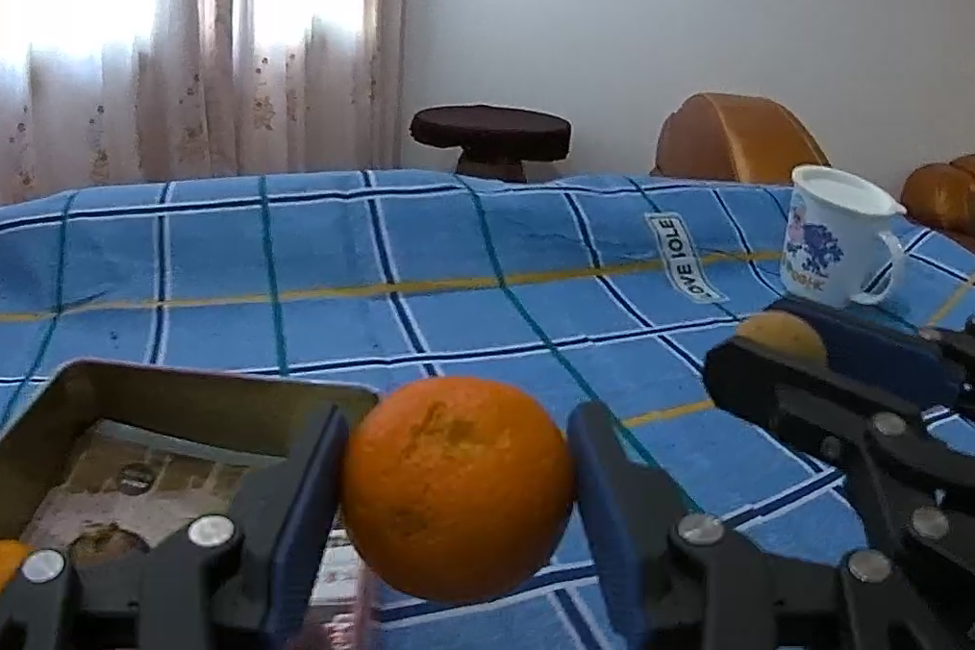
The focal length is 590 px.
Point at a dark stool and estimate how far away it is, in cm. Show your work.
Pixel: (497, 138)
Edges: (411, 131), (568, 152)
Size in pixels = sqrt((568 - 411)^2 + (152 - 131)^2) = 158 px
Real size ≈ 58.4 cm
Distance from the camera = focal length * real size / size in pixels = 590 * 58.4 / 158 = 218.1 cm
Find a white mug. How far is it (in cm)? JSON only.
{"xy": [838, 238], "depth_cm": 38.8}
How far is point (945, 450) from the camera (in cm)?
7.7
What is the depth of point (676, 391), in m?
0.30
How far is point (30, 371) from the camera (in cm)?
27.3
